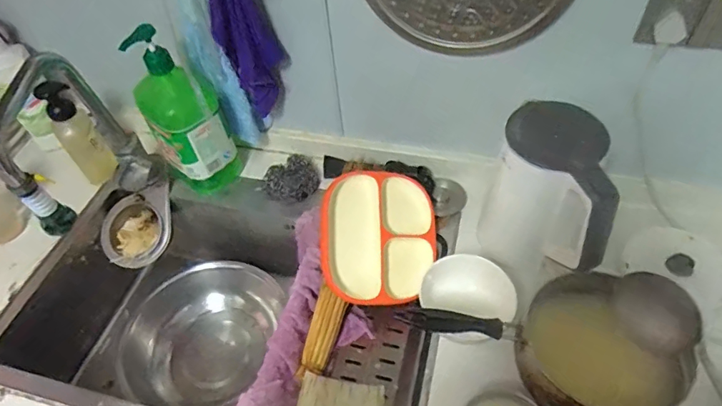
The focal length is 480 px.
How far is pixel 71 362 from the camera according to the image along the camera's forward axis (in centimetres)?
81.9

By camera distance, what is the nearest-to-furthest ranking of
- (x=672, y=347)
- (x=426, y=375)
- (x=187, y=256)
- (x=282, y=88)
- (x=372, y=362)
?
(x=672, y=347) < (x=426, y=375) < (x=372, y=362) < (x=282, y=88) < (x=187, y=256)

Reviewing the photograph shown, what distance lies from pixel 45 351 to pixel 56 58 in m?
0.460

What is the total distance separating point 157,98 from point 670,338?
738 mm

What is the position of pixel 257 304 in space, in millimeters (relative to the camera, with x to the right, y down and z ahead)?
(-182, 179, 850)

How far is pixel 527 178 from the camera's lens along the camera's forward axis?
630 millimetres

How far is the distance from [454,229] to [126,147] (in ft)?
1.839

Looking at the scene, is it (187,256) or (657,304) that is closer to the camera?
(657,304)

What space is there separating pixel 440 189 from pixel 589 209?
0.916 feet

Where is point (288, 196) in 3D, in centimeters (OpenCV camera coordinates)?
(-12.1, -1.0, 80.4)

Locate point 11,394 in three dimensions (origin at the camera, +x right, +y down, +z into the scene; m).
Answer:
(-0.468, 0.257, 0.644)

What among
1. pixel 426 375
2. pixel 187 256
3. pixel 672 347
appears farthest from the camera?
pixel 187 256

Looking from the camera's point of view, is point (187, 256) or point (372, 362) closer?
point (372, 362)

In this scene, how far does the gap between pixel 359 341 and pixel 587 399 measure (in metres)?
0.311

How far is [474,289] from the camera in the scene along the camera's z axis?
650 mm

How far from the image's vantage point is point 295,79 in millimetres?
784

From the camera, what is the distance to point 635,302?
1.714ft

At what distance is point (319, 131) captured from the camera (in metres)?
0.865

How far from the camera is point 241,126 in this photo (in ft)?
2.752

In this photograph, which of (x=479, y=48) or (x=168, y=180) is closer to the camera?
(x=479, y=48)

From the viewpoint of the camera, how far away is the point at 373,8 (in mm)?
668

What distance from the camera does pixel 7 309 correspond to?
724 mm

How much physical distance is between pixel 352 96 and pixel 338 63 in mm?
67
